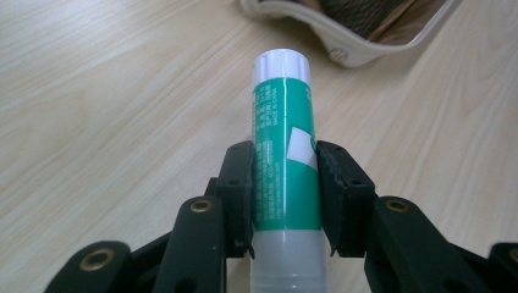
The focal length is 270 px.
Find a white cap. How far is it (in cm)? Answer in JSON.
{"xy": [281, 62], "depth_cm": 11.3}
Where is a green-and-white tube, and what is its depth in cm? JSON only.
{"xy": [288, 264], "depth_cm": 8.0}
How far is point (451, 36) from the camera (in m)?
0.210
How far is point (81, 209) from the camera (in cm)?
11.9
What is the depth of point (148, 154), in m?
0.135
